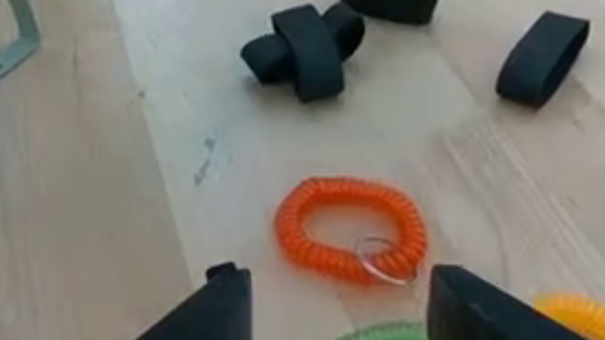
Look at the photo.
ok so the spot at (336, 47) and the spot at (241, 243), which one is further away from the camera in this shot
Answer: spot at (336, 47)
Which one is closer to the lens, the spot at (145, 143) or the spot at (285, 312), in this image?
Answer: spot at (285, 312)
The spot at (459, 67) — depth? (in cm) A rough figure will do.
Answer: 34
What distance is the spot at (512, 252) from the camera at? (in cm) A rough figure will do.
Answer: 26
In this picture, how far from the camera is the spot at (574, 21)? (in cm) A rough figure will do.
Answer: 33
Can you measure the spot at (574, 21) to the spot at (336, 47)? (in cm) A rough figure will do.
Answer: 11
